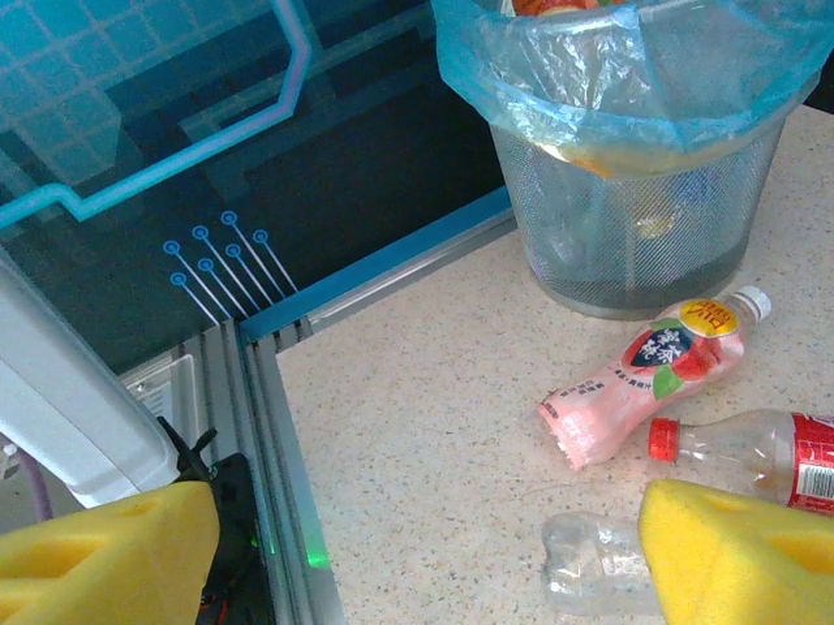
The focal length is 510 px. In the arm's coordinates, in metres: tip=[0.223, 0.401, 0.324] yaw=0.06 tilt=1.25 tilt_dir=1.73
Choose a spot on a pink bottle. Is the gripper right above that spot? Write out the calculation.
Pink bottle: pixel (648, 371)
Going straight down, the gripper lands: below the picture
Gap right in the picture: about 0.103 m
Gap up in the picture: about 0.195 m
Picture right, in the arm's axes = (cos(yaw), sin(yaw)) = (cos(0.06), sin(0.06)) = (0.998, 0.060)
Picture up, in the arm's axes = (-sin(yaw), cos(yaw)) = (-0.060, 0.998)
Move = gap right * picture right + gap up * picture up = 0.103 * (0.998, 0.060) + 0.195 * (-0.060, 0.998) = (0.091, 0.201) m
Target = tip + move = (0.223, 0.401) + (0.091, 0.201) = (0.314, 0.602) m
Length of the move = sqrt(0.091^2 + 0.201^2) = 0.221 m
Lined up (within 0.02 m)? 0.221 >= 0.02, so no
